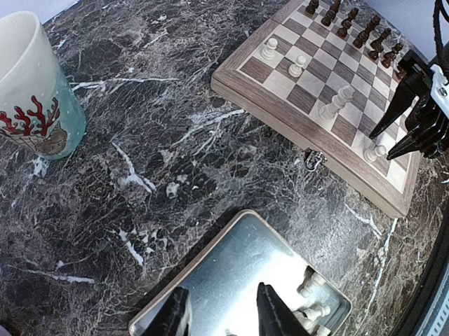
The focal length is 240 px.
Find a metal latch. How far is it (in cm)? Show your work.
Position in the image: (313, 157)
Endpoints: (306, 150), (318, 165)
Size in pixels = √((318 - 306)² + (165 - 150)²) = 19 px
Physical size ≈ 2.2 cm
Depth = focal length · physical size / size in pixels = 240 · 2.2 / 19 = 27.8 cm
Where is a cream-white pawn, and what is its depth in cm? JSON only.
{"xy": [327, 112], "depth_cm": 23.8}
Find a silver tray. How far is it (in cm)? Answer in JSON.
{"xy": [248, 255], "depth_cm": 22.1}
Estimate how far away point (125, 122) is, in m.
0.248
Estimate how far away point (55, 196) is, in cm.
21.6
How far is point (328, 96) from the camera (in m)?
0.261
